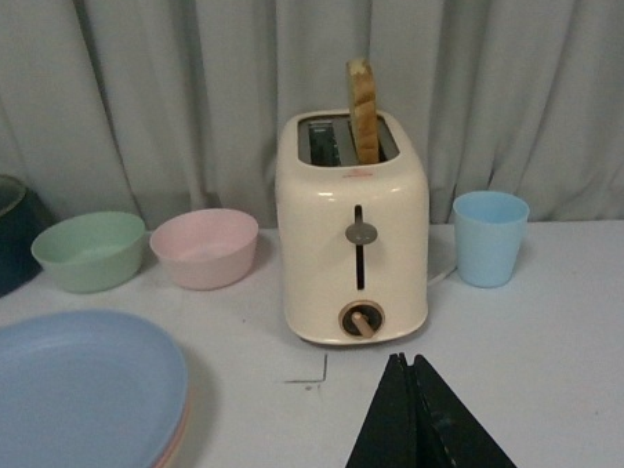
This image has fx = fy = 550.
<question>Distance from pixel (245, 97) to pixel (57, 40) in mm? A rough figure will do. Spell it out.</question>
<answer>one hundred ninety-six millimetres</answer>
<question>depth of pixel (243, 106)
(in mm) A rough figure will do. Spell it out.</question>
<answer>six hundred ten millimetres</answer>
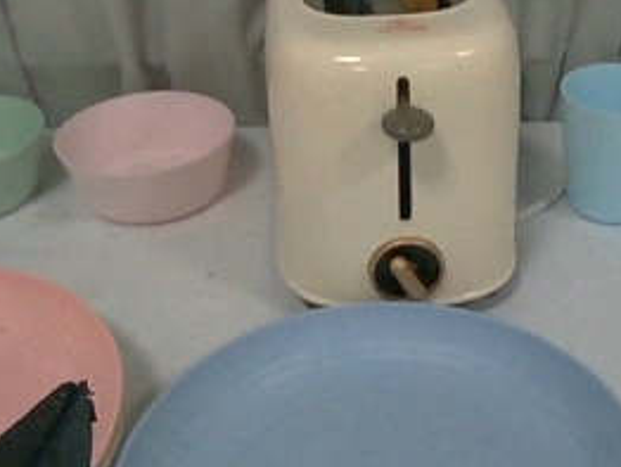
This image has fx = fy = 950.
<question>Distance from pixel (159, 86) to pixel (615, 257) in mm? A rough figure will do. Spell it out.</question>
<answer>three hundred fifty-three millimetres</answer>
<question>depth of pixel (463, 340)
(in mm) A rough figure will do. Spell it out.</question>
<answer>four hundred eighty-two millimetres</answer>
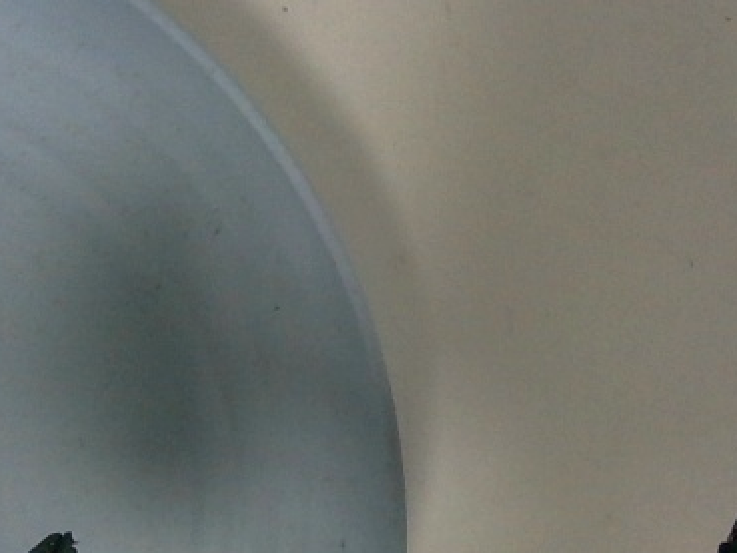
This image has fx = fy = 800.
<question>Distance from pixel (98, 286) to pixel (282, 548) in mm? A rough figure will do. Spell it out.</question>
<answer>sixty-one millimetres</answer>
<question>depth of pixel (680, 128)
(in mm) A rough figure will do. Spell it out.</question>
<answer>one hundred seventy-five millimetres</answer>
